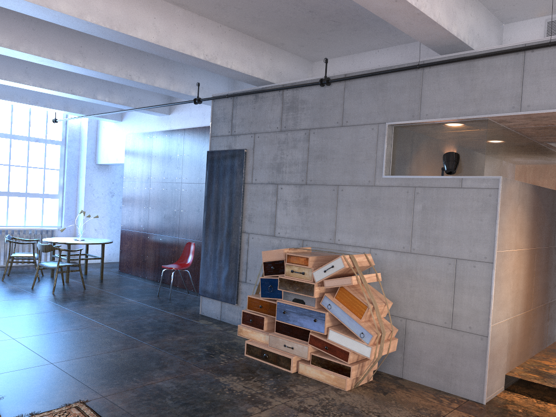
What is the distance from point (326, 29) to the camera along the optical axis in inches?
236

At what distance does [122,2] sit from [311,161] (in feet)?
8.88

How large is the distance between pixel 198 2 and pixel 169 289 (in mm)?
5565

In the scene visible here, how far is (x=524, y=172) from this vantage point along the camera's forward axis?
559 centimetres

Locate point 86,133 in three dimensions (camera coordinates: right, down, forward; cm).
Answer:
(-523, -212, 1187)

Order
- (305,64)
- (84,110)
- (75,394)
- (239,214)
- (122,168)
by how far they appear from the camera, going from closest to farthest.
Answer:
1. (75,394)
2. (239,214)
3. (305,64)
4. (84,110)
5. (122,168)

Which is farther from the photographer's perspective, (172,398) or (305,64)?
(305,64)

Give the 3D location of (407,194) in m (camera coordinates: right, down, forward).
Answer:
(1.16, -0.26, 5.10)

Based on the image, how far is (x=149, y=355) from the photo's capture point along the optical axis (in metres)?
5.32

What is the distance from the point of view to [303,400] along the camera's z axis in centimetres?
436

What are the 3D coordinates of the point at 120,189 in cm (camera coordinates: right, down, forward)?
(-466, -77, 1258)

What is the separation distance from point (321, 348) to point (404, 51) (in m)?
3.99

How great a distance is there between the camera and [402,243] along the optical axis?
16.8 feet

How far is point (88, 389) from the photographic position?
432cm

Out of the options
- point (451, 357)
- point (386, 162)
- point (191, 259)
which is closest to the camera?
point (451, 357)

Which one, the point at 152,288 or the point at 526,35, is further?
the point at 152,288

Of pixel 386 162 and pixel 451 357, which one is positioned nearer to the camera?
pixel 451 357

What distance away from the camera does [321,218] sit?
586 centimetres

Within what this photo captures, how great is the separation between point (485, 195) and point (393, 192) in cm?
99

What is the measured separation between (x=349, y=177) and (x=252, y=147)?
173 centimetres

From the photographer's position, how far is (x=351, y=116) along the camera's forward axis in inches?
221

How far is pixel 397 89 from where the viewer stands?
17.1ft

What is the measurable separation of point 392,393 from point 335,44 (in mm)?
4485
